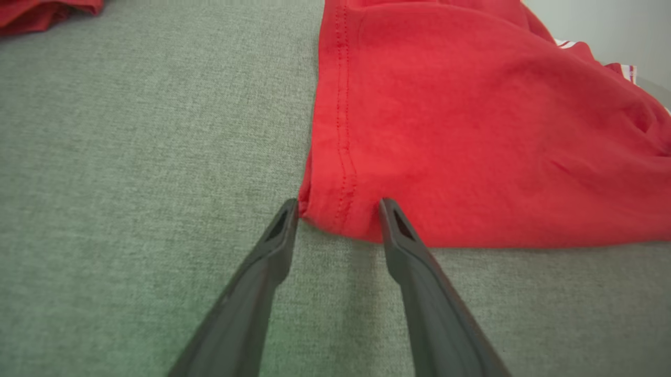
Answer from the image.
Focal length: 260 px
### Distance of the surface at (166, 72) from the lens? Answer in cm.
approximately 13.3 cm

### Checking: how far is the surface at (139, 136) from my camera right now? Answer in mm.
approximately 111 mm

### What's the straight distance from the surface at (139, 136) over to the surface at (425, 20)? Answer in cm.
approximately 15.5 cm

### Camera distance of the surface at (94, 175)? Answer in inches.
approximately 3.9 in

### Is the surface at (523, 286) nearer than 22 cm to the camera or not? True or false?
true

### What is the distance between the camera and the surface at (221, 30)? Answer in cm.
approximately 16.2 cm

